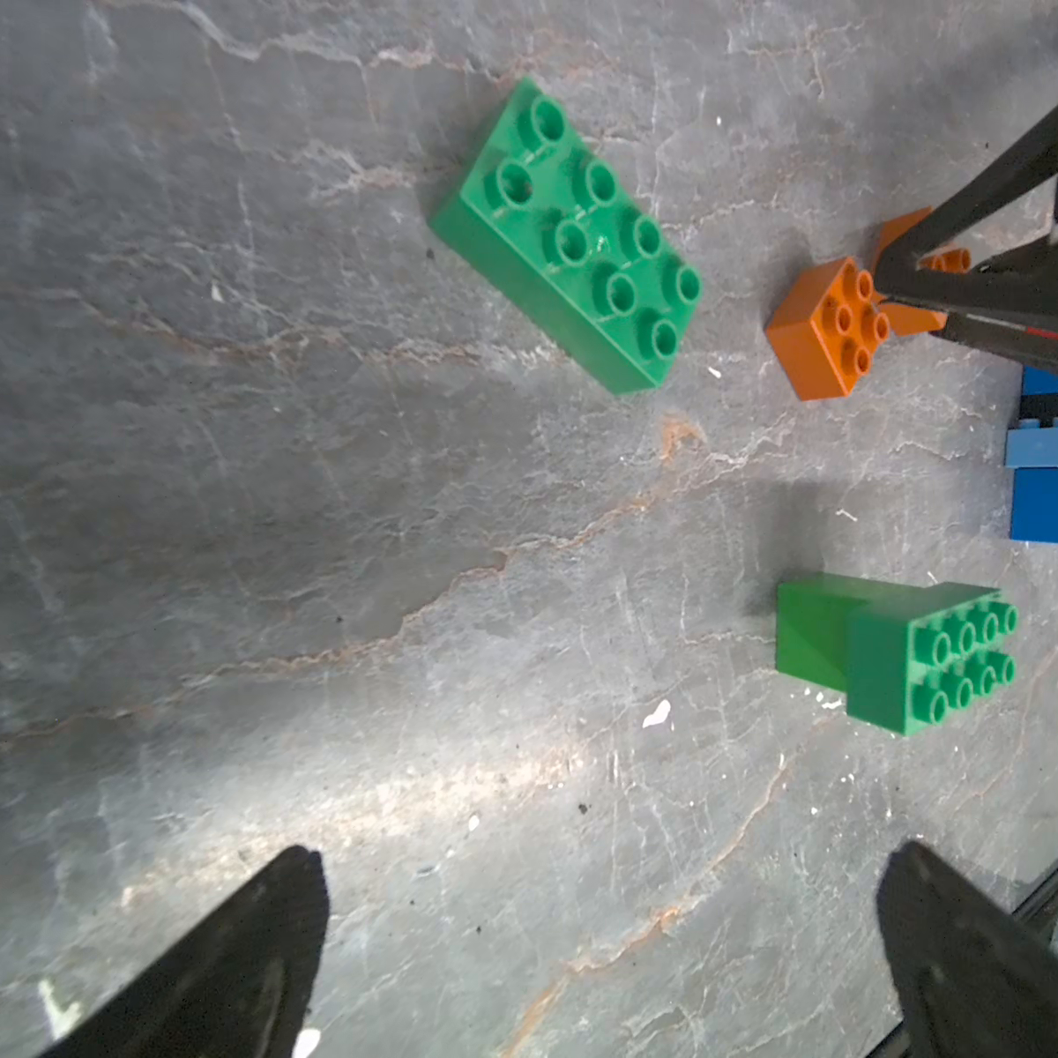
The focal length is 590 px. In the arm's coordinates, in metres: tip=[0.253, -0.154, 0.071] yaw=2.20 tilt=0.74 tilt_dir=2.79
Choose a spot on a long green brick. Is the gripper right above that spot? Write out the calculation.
Long green brick: at (537, 218)
Going straight down, the gripper lands at: (442, 735)
Gap right in the image ≈ 0.017 m
Gap up in the image ≈ 0.111 m
Image right, in the arm's axes = (cos(yaw), sin(yaw)) = (cos(2.20), sin(2.20)) = (-0.589, 0.808)
Image up, in the arm's axes = (-sin(yaw), cos(yaw)) = (-0.808, -0.589)
Move = gap right * image right + gap up * image up = 0.017 * (-0.589, 0.808) + 0.111 * (-0.808, -0.589) = (-0.100, -0.052) m
New position = tip + move = (0.253, -0.154) + (-0.100, -0.052) = (0.153, -0.206) m
Distance to move = sqrt((-0.100)^2 + (-0.052)^2) = 0.113 m
Lined up (within 0.02 m)? 0.113 >= 0.02, so no
